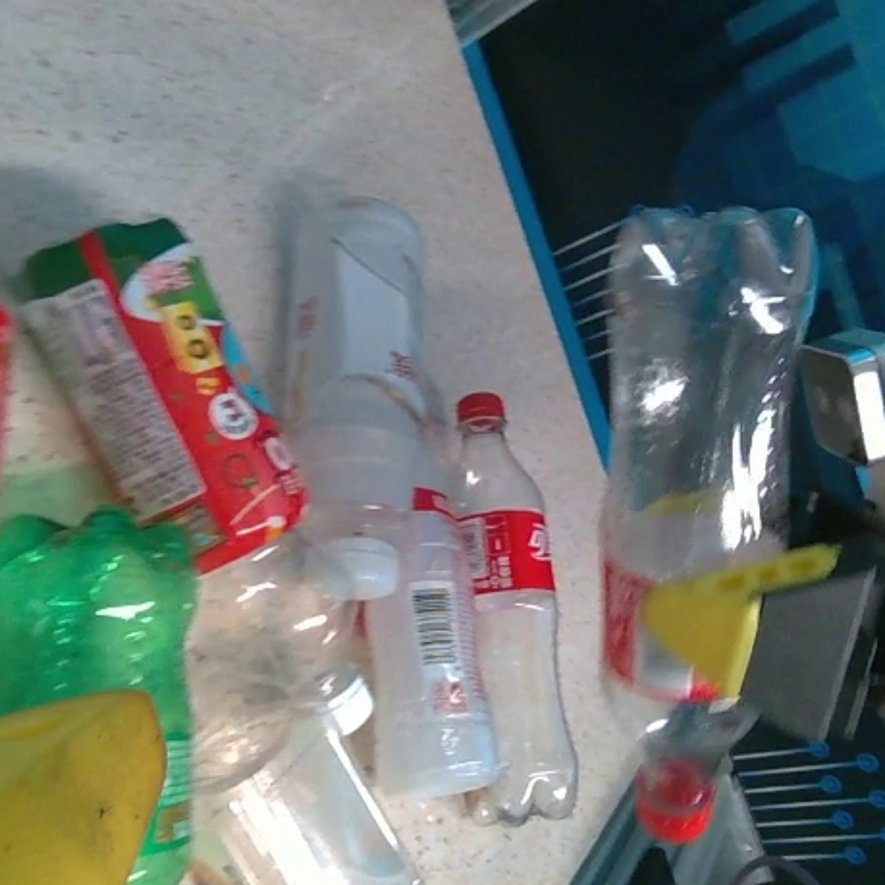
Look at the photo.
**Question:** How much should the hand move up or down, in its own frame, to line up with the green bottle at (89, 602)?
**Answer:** 6.1 cm down

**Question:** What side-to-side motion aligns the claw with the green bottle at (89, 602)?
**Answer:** 12.7 cm to the left

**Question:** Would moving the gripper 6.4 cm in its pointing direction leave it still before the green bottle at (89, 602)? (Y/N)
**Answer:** Y

